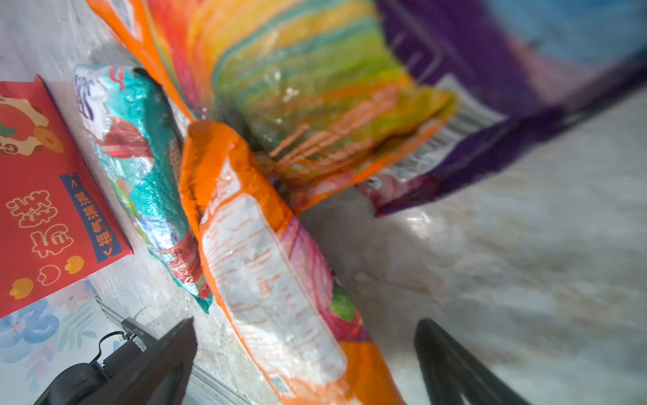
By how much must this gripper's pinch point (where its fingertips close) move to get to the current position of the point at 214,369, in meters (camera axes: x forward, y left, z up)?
(0.215, 0.123, -0.162)

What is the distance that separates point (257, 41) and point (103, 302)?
81.3 cm

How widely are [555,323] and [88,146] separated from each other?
1.210 feet

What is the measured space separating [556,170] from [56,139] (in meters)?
0.377

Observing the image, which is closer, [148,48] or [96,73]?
[148,48]

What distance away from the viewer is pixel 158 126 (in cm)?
11.0

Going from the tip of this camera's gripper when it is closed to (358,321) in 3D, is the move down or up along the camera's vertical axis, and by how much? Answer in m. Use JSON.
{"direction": "up", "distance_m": 0.017}

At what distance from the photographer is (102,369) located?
422 millimetres

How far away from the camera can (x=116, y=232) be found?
11.02 inches

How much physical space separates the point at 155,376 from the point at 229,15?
93mm

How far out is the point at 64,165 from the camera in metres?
0.238

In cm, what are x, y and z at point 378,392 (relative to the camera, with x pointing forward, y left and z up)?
(6.4, -2.1, -5.0)

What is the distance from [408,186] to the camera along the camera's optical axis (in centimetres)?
7.5

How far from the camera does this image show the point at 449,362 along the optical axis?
0.073m

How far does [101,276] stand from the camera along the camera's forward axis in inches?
18.78

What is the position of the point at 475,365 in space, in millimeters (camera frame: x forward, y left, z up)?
(66, -50, -45)

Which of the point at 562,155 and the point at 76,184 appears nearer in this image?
the point at 562,155

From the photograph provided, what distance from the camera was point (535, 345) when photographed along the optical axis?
85 mm

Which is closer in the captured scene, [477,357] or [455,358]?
[455,358]

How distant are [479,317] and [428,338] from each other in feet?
0.085

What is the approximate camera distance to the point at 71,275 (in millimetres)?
246

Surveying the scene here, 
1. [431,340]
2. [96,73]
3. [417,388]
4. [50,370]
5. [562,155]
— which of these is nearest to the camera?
[562,155]

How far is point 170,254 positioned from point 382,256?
12.1 centimetres

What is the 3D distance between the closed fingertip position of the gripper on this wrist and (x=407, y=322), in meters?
0.054

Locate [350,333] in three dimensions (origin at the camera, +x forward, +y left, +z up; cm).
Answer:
(6.5, -1.3, -3.5)

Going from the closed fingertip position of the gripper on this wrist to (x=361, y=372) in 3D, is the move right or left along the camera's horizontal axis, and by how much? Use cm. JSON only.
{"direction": "right", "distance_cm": 1.7}

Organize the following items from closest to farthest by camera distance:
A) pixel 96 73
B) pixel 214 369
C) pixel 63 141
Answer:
pixel 96 73, pixel 63 141, pixel 214 369
